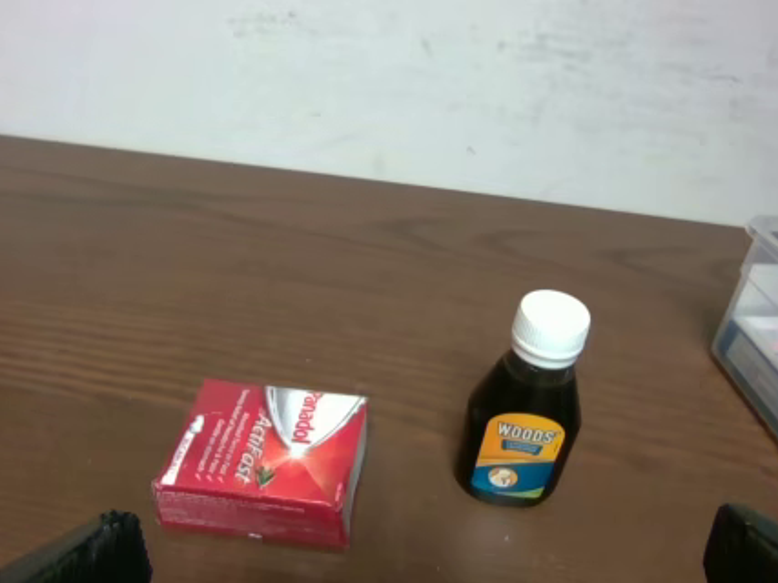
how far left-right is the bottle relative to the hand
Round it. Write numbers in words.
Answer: five centimetres to the right
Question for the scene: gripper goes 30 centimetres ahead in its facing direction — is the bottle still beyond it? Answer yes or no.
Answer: no
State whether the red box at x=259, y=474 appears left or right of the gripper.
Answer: left
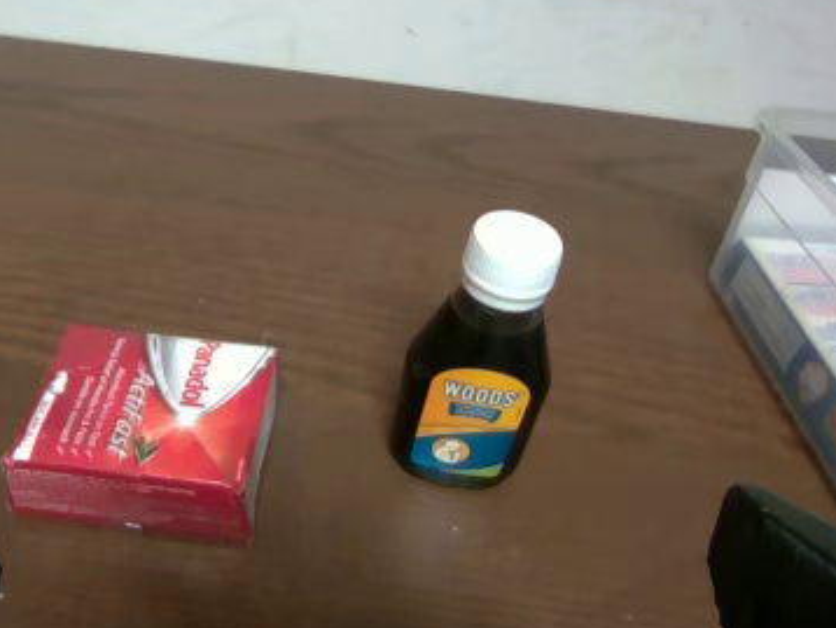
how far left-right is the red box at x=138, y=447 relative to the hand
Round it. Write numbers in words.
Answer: seven centimetres to the left
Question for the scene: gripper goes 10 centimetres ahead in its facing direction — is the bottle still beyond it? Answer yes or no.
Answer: yes
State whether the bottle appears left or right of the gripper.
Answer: right
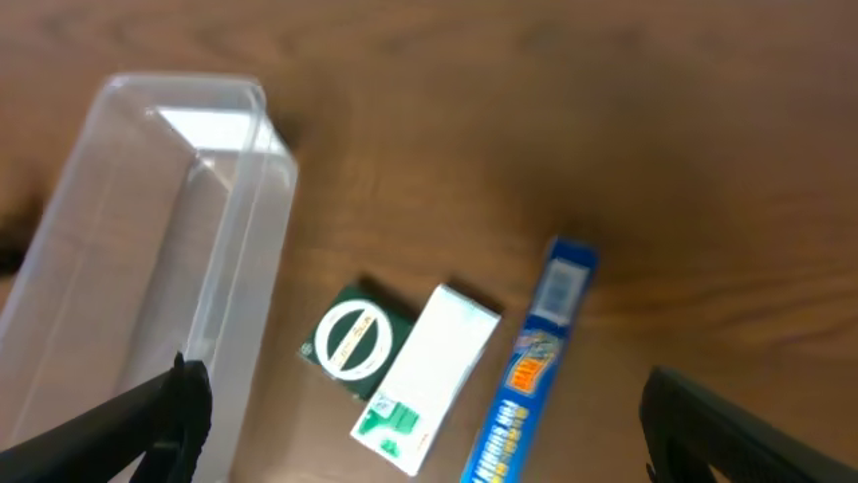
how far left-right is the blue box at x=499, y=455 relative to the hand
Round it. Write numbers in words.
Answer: four centimetres to the right
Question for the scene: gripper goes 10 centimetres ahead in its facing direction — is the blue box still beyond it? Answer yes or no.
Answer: no
